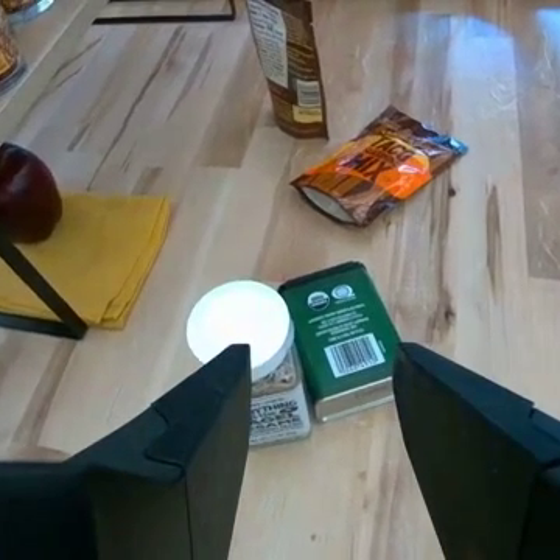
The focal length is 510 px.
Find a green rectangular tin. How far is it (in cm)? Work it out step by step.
Pixel: (346, 332)
Endpoints: (326, 270), (365, 408)
Apparent size = √((365 - 326)² + (408 - 270)²) = 143 px
Real size ≈ 8.6 cm
Depth = focal length × real size / apparent size = 510 × 8.6 / 143 = 30.7 cm
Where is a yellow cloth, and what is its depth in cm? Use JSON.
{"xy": [97, 255], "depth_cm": 38.5}
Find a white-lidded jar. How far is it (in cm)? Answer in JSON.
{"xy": [238, 316], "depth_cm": 21.8}
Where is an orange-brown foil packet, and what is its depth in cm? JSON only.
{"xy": [383, 165], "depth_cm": 38.2}
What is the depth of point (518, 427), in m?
0.067
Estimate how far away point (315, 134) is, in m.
0.426
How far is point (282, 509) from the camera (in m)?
0.272
